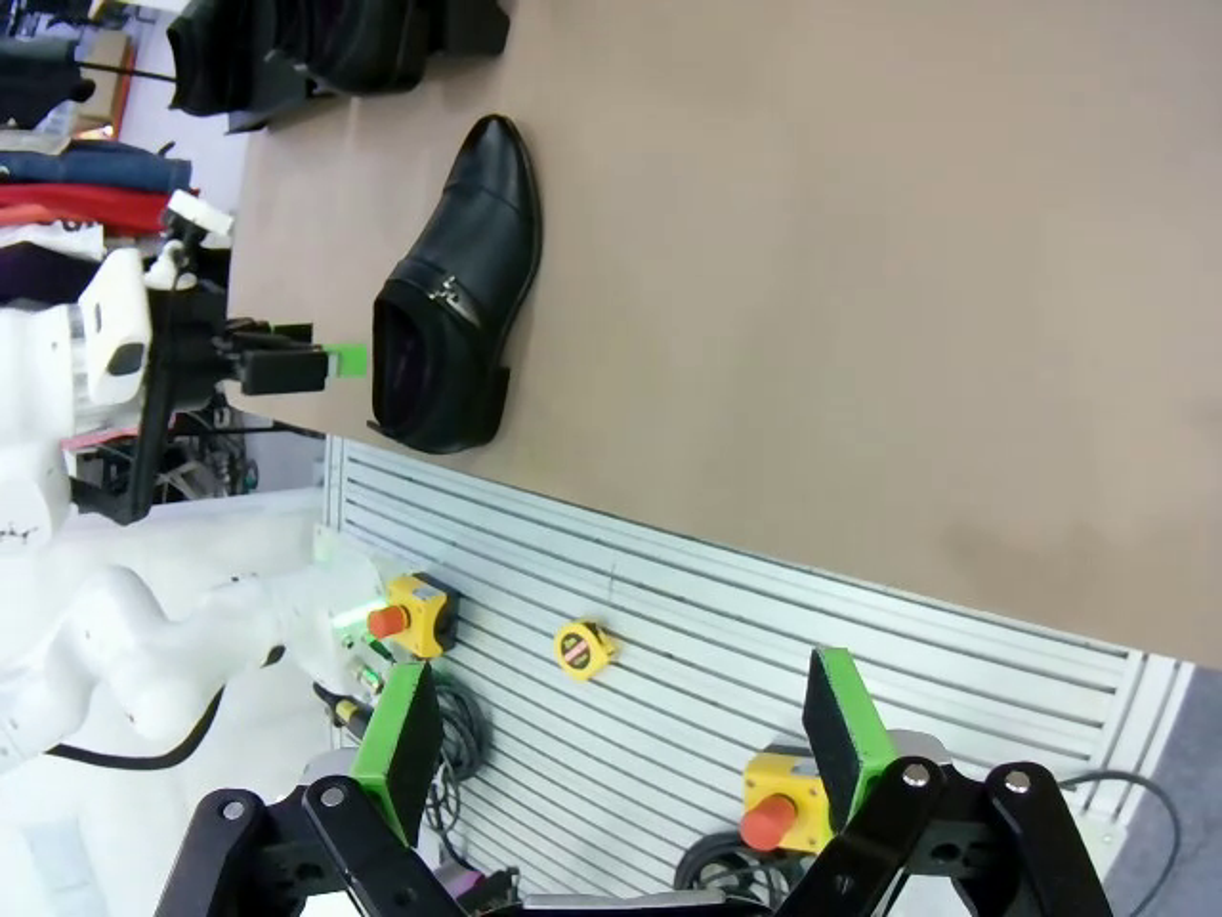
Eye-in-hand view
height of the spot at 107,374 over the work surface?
Approx. 30.8 centimeters
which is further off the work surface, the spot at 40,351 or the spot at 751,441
The spot at 40,351
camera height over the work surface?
Approx. 41.0 centimeters
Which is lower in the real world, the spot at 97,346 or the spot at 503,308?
The spot at 503,308
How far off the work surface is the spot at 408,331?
Approx. 7.7 centimeters
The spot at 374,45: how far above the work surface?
Approx. 12.4 centimeters
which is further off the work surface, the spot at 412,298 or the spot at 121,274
The spot at 121,274
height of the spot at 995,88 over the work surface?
Approx. 0.0 centimeters
